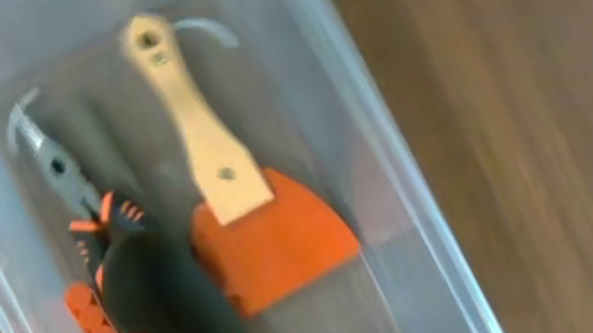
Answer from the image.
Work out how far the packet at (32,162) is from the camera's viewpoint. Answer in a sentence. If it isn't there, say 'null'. null
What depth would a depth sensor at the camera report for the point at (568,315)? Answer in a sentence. The camera is separated from the point at (568,315) by 38 cm.
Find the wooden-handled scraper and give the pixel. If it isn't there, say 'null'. (206,135)
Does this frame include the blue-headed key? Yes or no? No
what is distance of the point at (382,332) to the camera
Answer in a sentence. The camera sees the point at (382,332) at a depth of 35 cm.
